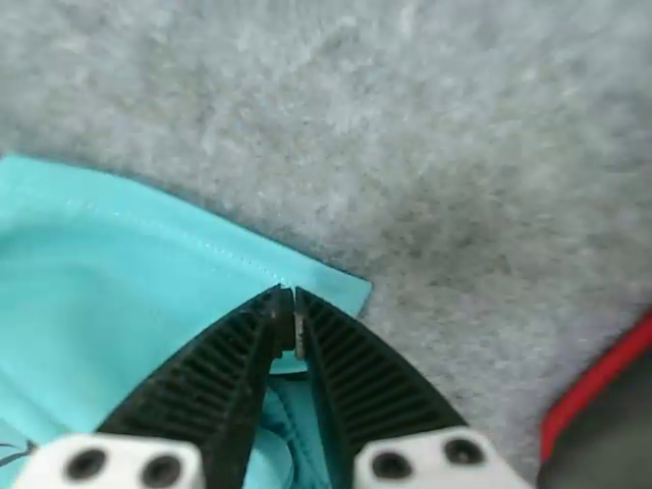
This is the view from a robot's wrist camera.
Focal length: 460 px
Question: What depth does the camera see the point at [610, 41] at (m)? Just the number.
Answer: 0.102

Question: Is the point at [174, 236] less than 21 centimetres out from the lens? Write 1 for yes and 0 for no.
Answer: 1

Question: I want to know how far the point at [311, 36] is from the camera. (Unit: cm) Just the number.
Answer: 10.5

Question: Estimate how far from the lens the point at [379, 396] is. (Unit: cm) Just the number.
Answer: 9.1

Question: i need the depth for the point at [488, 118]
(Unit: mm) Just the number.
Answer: 112

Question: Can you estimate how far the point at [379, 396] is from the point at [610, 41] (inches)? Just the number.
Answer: 3.6

